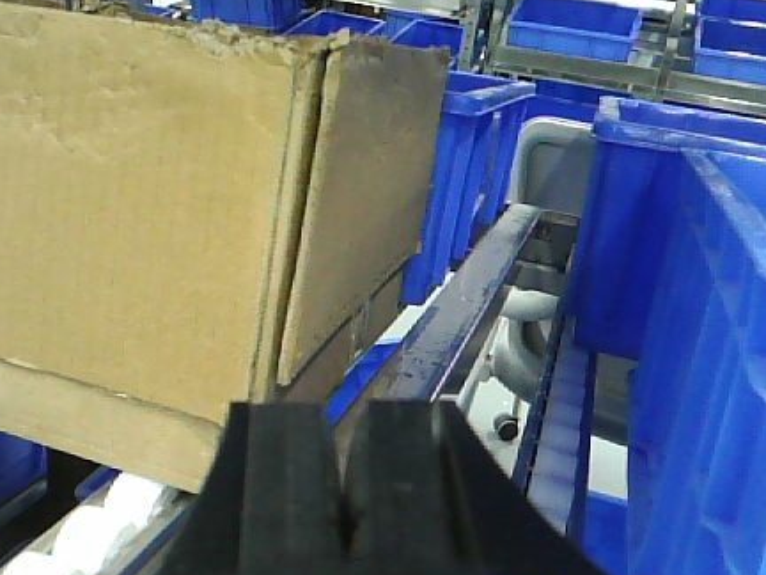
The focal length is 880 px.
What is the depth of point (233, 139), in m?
0.342
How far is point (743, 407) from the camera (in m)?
0.256
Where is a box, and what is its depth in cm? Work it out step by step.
Pixel: (70, 229)
Edge pixels: (50, 445), (110, 10)
Apparent span = √((110 − 50)² + (445 − 10)²) = 439 px
Physical span ≈ 19.6 cm
Distance = focal length × physical span / apparent span = 880 × 19.6 / 439 = 39.3 cm
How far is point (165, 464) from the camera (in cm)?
38.2
